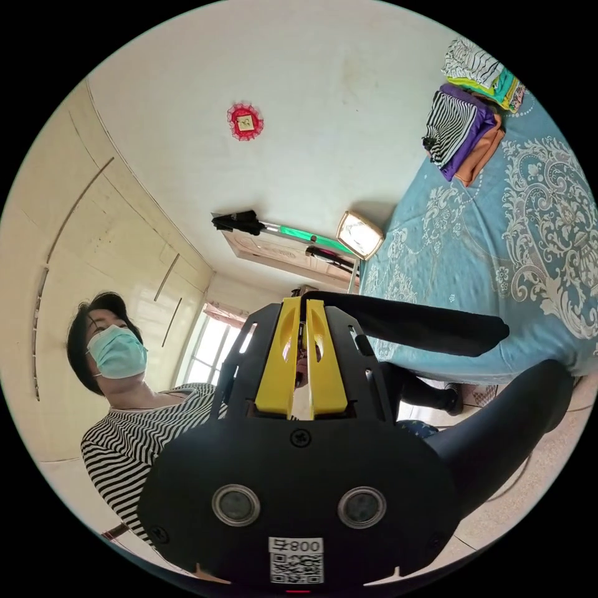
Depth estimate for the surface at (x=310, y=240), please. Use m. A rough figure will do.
2.01 m

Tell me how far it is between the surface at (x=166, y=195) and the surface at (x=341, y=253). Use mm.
2570 mm

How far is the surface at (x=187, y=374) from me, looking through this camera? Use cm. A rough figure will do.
404 cm

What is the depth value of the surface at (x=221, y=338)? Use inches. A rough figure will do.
173 in

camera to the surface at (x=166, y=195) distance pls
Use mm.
1752 mm

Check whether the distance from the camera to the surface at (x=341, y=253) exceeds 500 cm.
No

